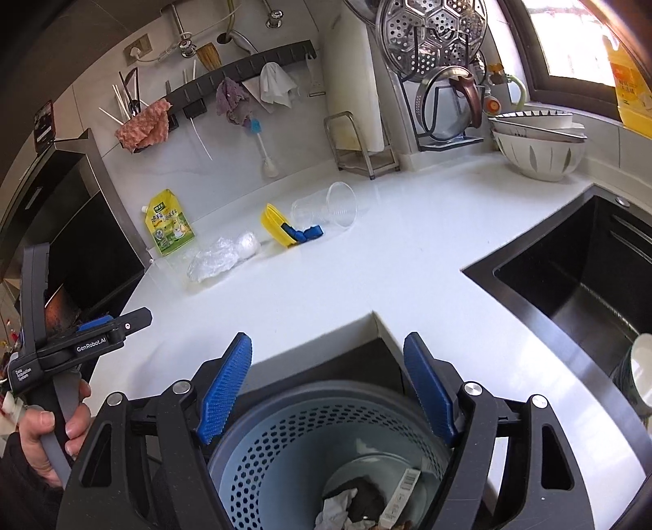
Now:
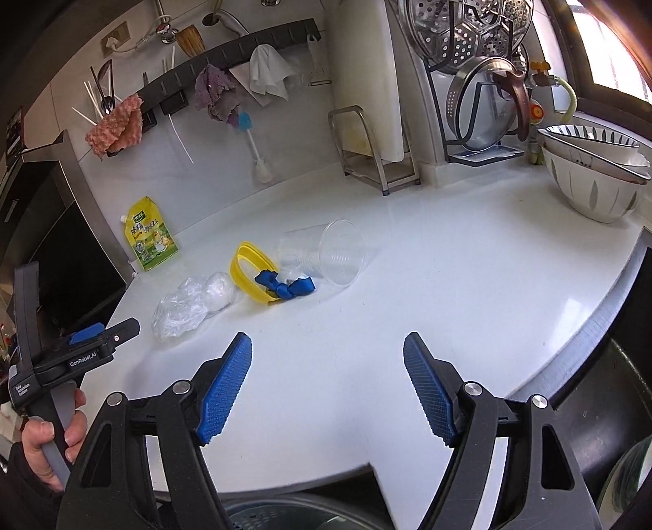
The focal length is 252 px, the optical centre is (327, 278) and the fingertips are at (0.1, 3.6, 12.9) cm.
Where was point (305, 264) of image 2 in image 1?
[315, 216]
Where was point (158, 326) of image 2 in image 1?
[195, 272]
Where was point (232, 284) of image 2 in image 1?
[257, 239]
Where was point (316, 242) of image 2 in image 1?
[324, 198]
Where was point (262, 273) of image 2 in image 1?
[283, 224]
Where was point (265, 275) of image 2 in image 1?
[285, 226]
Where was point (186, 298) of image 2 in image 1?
[219, 250]
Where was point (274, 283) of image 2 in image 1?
[292, 231]
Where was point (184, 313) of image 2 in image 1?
[218, 260]
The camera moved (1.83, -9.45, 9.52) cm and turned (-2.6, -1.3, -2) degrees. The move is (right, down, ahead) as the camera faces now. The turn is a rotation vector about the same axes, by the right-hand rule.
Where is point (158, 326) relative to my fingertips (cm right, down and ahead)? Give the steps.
Same point in image 1: (195, 272)
Lens distortion: too large to triangulate
Estimated depth ≈ 26.5 cm
Right of the camera ≈ -21.6 cm
Down from the camera ≈ 6.2 cm
From the fingertips = (right, down, depth) - fingertips = (-21.6, 6.2, 26.5) - (0.1, 3.6, 12.9) = (-21.7, 2.6, 13.6) cm
Between the fingers? no
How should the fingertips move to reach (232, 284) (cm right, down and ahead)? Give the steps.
Same point in image 1: (257, 239)
Lens distortion: small
Corrected for the turn = (257, 239) rotated by (2.6, 1.3, 2) degrees = (264, 225)
Shift in y = 225 - 284 = -59 px
Pixels from centre = 225 - 278 = -53 px
Depth = (focal length * move down - pixels from centre * move ahead) / shift = (252 * (-9.45) - (-53) * 9.52) / (-59) = (-2381.4 - (-504.56)) / (-59) = -1876.84 / (-59) = 31.8 cm
Right of the camera ≈ -12.6 cm
Down from the camera ≈ 0.9 cm
From the fingertips = (right, down, depth) - fingertips = (-12.6, 0.9, 31.8) - (0.1, 3.6, 12.9) = (-12.7, -2.7, 18.9) cm
Between the fingers? no
